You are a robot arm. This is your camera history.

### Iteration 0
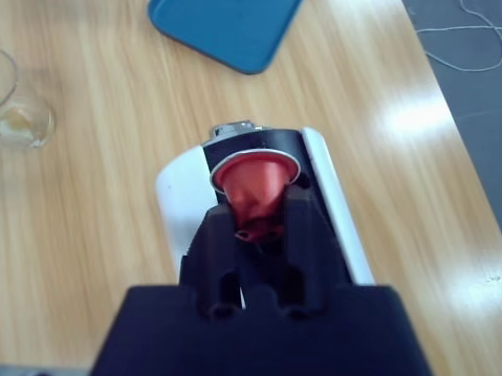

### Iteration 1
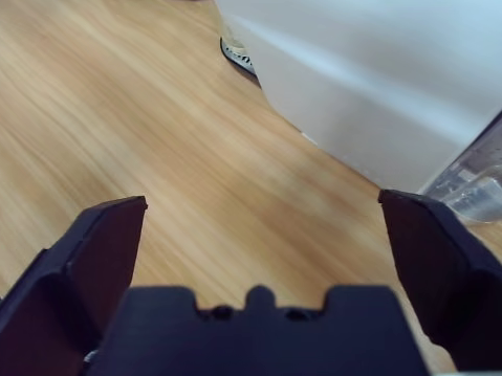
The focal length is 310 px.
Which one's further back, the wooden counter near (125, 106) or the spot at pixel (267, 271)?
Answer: The wooden counter near (125, 106).
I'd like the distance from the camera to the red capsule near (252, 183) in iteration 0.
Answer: 11.6 centimeters.
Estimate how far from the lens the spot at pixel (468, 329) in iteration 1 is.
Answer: 7.8 centimeters.
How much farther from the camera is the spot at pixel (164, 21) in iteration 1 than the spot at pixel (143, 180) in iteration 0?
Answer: 6.3 centimeters.
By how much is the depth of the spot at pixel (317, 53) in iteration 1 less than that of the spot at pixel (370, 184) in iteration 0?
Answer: 21.8 centimeters.
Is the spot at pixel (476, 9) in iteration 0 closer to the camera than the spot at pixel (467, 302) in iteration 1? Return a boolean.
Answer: False
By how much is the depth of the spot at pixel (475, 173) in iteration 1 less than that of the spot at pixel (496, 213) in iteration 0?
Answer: 113.0 centimeters.
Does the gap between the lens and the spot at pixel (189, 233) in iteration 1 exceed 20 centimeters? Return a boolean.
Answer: True
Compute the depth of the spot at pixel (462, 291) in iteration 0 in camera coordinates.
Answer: 37.6 centimeters.
